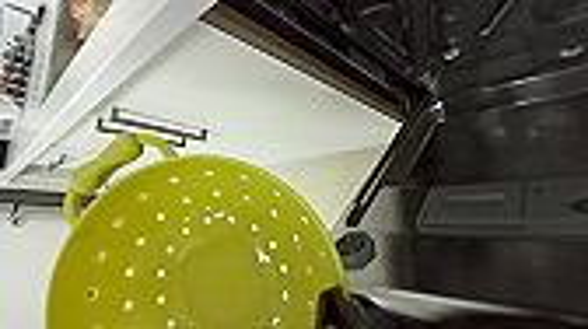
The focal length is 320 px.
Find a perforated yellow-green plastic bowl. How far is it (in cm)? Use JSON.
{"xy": [197, 250], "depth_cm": 18.3}
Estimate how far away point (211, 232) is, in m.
0.184
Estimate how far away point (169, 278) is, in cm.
17.6
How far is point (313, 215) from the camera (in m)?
0.156
